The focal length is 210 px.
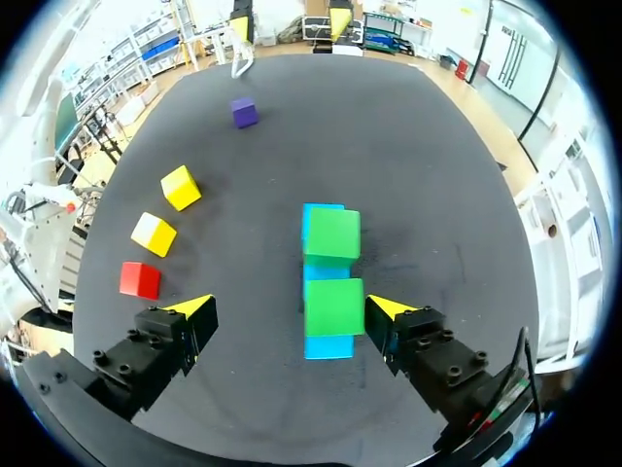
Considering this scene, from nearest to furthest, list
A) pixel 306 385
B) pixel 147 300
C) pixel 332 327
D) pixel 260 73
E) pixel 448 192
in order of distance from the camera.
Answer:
1. pixel 332 327
2. pixel 306 385
3. pixel 147 300
4. pixel 448 192
5. pixel 260 73

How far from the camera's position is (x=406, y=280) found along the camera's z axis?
156 mm

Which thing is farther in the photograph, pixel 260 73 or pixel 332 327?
pixel 260 73

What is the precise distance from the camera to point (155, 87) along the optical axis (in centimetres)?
191.1

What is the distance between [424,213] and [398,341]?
0.161 m

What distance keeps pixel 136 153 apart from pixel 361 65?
19.62 inches

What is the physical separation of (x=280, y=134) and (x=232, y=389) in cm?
27.6

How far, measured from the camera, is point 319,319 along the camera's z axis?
0.095 metres

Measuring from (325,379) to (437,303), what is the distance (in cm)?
11.7

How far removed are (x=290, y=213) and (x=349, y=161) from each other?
0.301ft

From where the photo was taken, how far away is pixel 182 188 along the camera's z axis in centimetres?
17.9

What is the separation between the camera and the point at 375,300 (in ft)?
0.320

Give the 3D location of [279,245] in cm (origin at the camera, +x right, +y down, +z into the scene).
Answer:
(-1.6, 1.6, 17.7)

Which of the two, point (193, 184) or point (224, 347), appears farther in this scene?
point (193, 184)

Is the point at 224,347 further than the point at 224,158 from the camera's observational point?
No

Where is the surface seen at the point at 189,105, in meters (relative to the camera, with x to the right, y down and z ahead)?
(-0.209, -0.233, 0.304)

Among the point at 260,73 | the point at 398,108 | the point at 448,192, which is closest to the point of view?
the point at 448,192

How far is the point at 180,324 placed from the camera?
63 mm

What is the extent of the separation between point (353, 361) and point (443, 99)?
0.495m

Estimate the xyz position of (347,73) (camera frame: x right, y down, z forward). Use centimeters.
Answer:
(10.0, -31.1, 32.4)

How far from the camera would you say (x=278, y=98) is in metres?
0.281

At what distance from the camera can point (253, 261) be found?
0.562ft

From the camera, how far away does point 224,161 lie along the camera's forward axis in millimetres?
224
